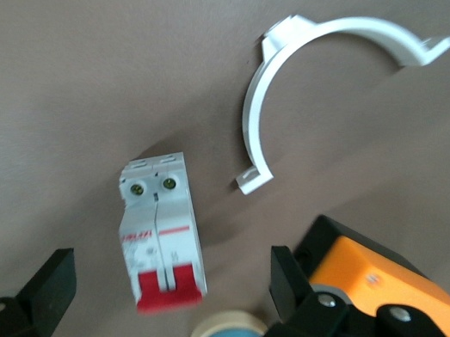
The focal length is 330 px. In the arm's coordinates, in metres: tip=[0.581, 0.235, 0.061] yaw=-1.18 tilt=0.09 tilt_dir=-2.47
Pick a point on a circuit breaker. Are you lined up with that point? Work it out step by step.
Circuit breaker: at (160, 230)
Where the gripper would land: (172, 253)
Gap right in the image ~ -0.005 m
Gap up in the image ~ 0.013 m
Image right, in the arm's axes = (cos(yaw), sin(yaw)) = (cos(-1.18), sin(-1.18)) = (0.381, -0.925)
Image up, in the arm's axes = (-sin(yaw), cos(yaw)) = (0.925, 0.381)
Move = gap right * image right + gap up * image up = -0.005 * (0.381, -0.925) + 0.013 * (0.925, 0.381) = (0.010, 0.010) m
Goal = tip + move = (0.581, 0.235) + (0.010, 0.010) = (0.591, 0.245) m
Distance to move = sqrt(0.010**2 + 0.010**2) = 0.014 m
Lined up (within 0.02 m)? 0.014 < 0.02, so yes
